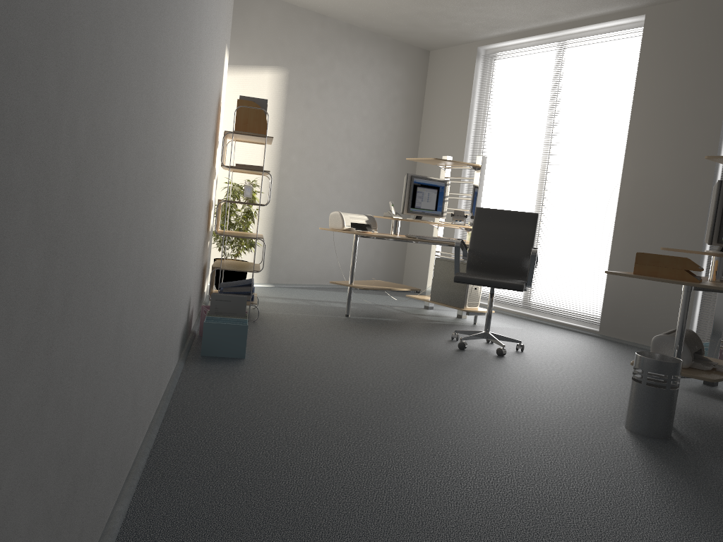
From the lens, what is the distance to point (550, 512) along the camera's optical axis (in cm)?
202

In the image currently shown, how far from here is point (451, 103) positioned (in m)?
7.44

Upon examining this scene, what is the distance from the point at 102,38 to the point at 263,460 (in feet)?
4.98

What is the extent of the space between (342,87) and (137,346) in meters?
5.73

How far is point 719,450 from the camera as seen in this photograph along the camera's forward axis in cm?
285

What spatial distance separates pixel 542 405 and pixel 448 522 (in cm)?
156

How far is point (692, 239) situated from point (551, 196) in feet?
4.97

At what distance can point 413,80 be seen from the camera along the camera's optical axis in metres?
7.67

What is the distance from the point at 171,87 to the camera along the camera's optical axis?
6.71 ft

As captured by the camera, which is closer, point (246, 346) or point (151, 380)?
point (151, 380)

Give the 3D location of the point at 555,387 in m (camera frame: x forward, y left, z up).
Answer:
(3.69, -1.14, -0.69)

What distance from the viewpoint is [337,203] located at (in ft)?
23.8

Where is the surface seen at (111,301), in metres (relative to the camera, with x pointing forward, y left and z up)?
(1.40, 0.56, -0.07)

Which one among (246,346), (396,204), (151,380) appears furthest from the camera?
(396,204)

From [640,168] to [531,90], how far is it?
162 centimetres

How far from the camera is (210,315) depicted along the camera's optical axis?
12.2 feet

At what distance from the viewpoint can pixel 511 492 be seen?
2.13m

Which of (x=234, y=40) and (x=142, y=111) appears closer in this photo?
(x=142, y=111)

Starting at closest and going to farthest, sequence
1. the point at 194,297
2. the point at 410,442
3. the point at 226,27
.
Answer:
the point at 410,442
the point at 194,297
the point at 226,27

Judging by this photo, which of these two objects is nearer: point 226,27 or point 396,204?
point 226,27

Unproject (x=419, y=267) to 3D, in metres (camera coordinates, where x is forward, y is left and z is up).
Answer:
(7.79, -0.72, 0.05)

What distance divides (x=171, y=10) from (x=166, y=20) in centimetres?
11

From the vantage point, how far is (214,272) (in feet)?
16.6
